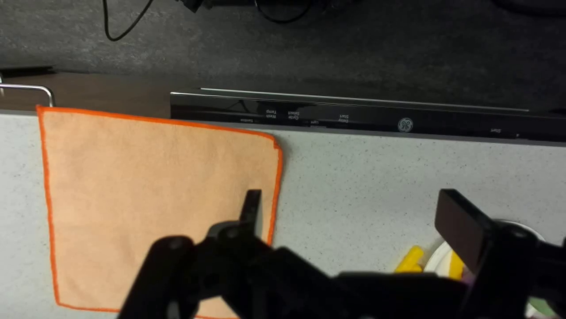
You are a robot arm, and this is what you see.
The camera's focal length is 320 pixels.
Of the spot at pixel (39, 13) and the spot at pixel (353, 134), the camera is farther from the spot at pixel (39, 13).
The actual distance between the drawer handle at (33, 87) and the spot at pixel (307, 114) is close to 40 cm.
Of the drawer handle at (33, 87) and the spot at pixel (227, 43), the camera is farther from the spot at pixel (227, 43).
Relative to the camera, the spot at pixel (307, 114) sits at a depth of 43 cm.
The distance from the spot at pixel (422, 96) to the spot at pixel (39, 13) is 145 cm.
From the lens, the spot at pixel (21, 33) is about 119 cm away.
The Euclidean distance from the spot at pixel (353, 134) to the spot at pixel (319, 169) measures 6 cm.
